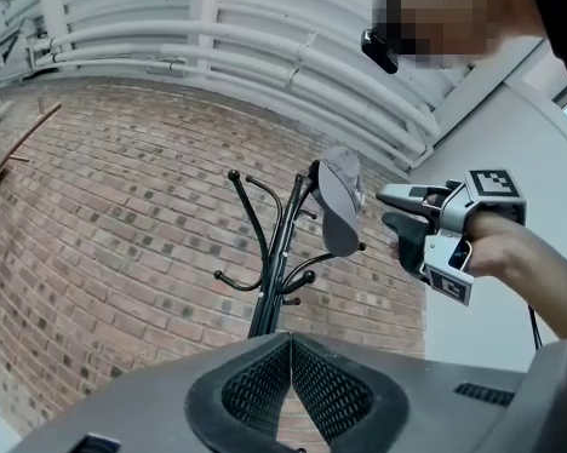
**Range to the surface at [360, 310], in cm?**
About 70.4 centimeters.

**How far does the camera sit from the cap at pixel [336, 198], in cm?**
Approximately 27.2 centimeters.

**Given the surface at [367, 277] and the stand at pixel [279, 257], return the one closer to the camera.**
The closer one is the stand at pixel [279, 257].

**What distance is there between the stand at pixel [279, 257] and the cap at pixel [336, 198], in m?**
About 0.187 meters.

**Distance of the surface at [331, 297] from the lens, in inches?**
27.3 inches, roughly.

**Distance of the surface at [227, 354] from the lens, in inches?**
Around 3.0 inches.

